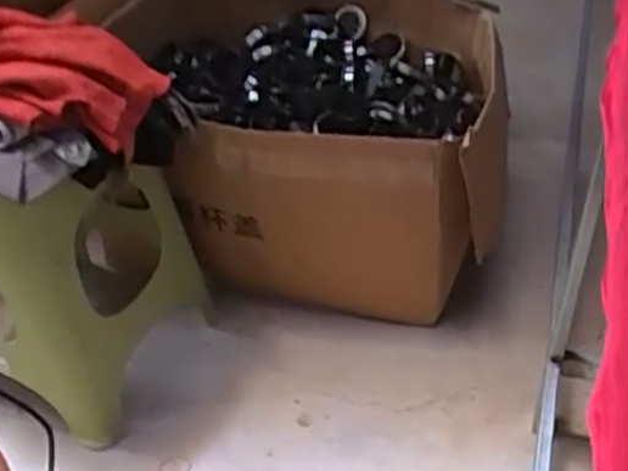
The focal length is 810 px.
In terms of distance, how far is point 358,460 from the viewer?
49.42 inches

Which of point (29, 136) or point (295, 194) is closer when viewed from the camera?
point (29, 136)

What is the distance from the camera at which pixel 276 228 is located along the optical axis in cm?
136.7

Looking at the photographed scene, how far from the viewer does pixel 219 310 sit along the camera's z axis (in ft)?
4.729

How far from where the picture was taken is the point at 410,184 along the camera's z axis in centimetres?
126.5

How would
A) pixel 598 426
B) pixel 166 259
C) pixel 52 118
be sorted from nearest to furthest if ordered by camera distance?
pixel 598 426, pixel 52 118, pixel 166 259

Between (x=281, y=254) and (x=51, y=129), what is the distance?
493 millimetres

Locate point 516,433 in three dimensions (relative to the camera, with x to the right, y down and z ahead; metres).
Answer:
(0.331, 0.324, 1.275)

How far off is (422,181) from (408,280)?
0.736 feet

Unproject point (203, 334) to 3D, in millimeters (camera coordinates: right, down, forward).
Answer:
(-187, 172, 1416)

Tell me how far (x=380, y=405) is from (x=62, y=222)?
1.921 ft

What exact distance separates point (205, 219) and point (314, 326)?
0.264 meters

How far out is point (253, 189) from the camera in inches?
51.58

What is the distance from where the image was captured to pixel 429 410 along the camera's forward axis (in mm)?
1329

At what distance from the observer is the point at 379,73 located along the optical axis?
1341 mm

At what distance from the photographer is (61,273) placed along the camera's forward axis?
110.1cm

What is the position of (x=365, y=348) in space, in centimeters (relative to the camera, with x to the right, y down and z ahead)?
(9.1, 19.9, 141.5)

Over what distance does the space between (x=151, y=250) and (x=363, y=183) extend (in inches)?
15.71

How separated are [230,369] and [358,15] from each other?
663 millimetres

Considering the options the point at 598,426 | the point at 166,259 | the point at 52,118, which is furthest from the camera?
the point at 166,259

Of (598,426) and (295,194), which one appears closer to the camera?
(598,426)

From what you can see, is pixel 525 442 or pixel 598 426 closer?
pixel 598 426

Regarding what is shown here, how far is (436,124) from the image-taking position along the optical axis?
132.3cm
